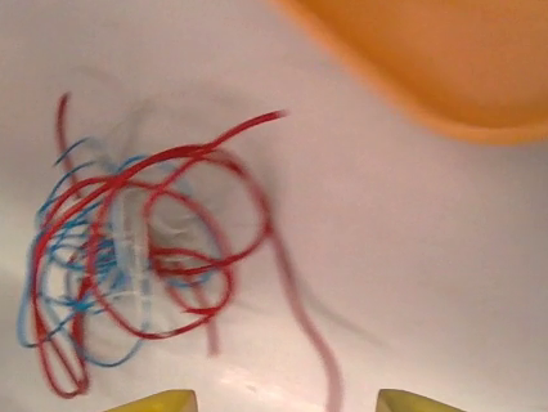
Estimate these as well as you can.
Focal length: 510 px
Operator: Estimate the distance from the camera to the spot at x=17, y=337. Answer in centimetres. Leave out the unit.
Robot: 34.2
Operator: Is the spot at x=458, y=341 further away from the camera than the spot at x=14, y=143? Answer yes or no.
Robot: no
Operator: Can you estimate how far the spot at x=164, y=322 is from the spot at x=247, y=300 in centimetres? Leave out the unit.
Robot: 5.8
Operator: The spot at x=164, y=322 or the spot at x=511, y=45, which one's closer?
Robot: spot at x=511, y=45
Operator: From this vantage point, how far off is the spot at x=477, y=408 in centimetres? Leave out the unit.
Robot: 21.9
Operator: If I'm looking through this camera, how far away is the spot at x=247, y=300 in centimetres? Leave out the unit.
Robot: 26.7
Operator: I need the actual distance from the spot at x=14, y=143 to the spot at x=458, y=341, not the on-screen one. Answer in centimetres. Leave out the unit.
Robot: 29.8
